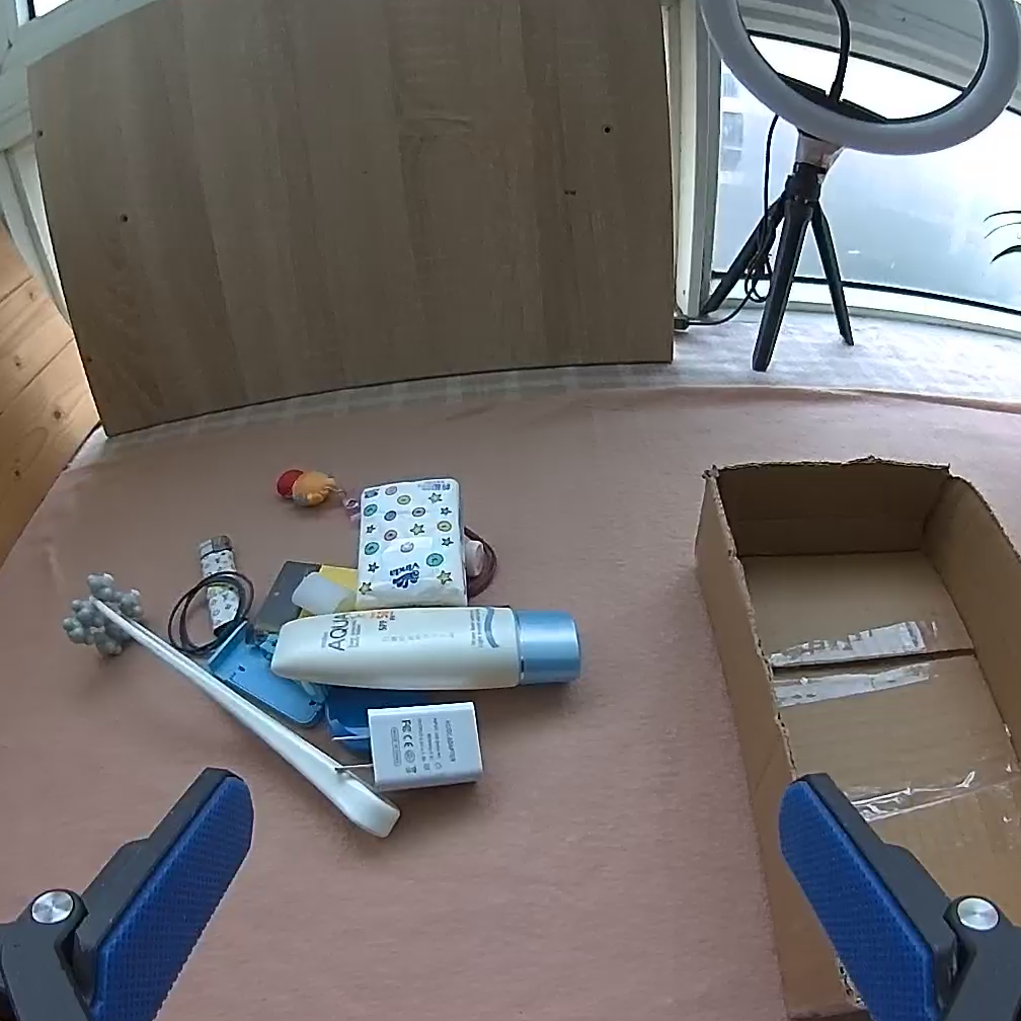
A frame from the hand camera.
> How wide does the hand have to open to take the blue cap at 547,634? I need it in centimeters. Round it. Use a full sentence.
The span of the blue cap at 547,634 from edge to edge is 3 centimeters.
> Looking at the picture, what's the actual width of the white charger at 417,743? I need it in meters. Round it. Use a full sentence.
The true width of the white charger at 417,743 is 0.05 meters.
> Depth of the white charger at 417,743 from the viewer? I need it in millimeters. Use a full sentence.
Seen from the camera, the white charger at 417,743 lies at a depth of 260 millimeters.
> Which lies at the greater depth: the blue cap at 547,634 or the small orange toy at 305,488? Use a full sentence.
Between the blue cap at 547,634 and the small orange toy at 305,488, the greater distance from the camera belongs to the small orange toy.
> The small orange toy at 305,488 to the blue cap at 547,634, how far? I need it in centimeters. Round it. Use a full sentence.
The distance from the small orange toy at 305,488 to the blue cap at 547,634 is 21 centimeters.
